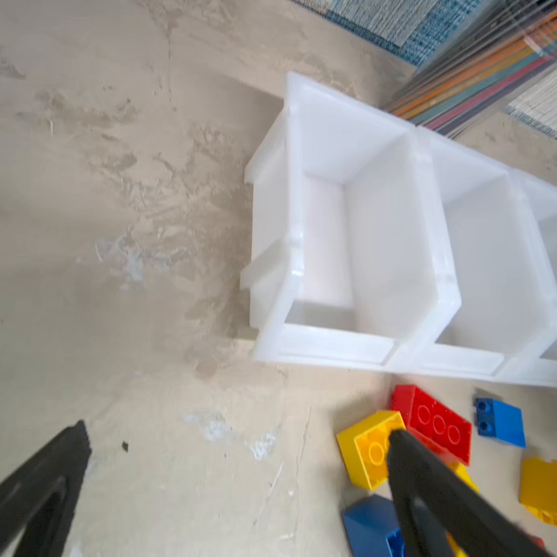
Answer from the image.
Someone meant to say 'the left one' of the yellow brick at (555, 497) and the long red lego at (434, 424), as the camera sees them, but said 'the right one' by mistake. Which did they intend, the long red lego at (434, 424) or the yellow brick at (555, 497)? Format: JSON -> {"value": "the long red lego"}
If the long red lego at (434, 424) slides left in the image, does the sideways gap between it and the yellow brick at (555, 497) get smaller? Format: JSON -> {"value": "no"}
